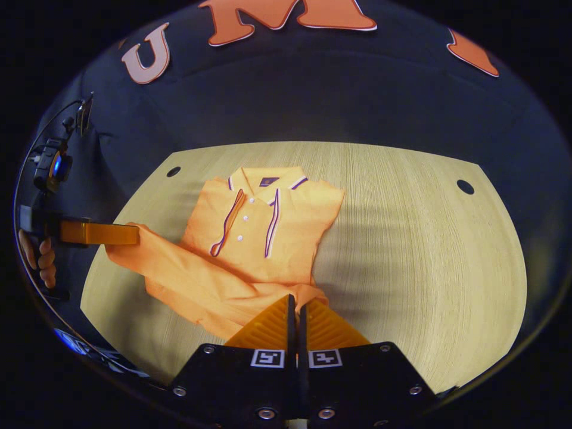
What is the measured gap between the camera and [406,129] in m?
0.360

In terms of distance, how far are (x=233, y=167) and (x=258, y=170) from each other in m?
0.091

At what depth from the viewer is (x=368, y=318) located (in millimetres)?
192

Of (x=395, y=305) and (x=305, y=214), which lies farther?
(x=305, y=214)

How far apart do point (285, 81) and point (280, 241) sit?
389 mm

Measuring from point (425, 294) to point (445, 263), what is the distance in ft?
0.233

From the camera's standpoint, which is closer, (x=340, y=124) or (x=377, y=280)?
(x=377, y=280)

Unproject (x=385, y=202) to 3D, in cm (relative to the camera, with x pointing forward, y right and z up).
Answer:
(30.9, 17.7, 2.5)

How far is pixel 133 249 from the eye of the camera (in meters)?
0.191

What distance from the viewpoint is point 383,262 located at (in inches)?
9.43

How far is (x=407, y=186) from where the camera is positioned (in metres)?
0.326

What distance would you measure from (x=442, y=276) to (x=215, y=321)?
0.332 metres

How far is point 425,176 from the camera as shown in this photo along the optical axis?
1.110 feet

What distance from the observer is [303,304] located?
12.4 cm

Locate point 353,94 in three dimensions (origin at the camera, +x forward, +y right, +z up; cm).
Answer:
(32.4, 14.5, 30.3)

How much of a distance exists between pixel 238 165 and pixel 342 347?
46.5cm

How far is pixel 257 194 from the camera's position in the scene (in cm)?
35.6

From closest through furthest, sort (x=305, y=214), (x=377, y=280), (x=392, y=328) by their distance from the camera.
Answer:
(x=392, y=328), (x=377, y=280), (x=305, y=214)

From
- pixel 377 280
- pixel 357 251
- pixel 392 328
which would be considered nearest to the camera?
pixel 392 328

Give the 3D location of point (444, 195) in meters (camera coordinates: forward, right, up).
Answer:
(0.294, 0.326, 0.047)

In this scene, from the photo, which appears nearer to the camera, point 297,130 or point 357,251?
point 357,251

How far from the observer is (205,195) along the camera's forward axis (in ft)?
1.220

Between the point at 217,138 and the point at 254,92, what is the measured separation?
225 mm
